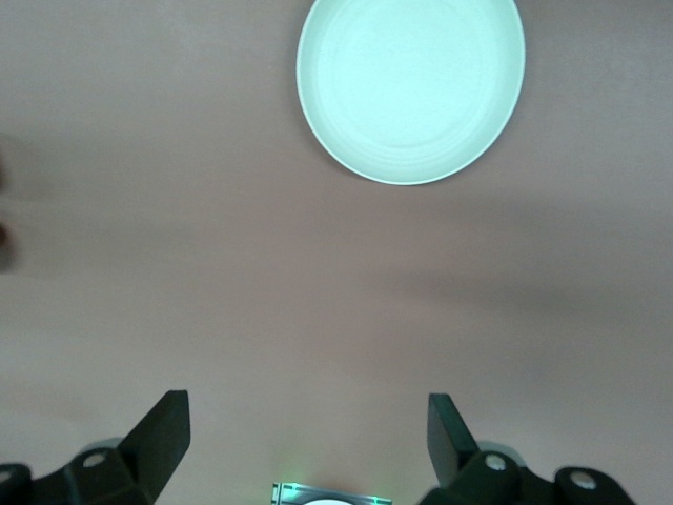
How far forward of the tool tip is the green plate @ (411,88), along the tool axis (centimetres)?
29.1
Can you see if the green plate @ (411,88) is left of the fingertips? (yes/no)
No.
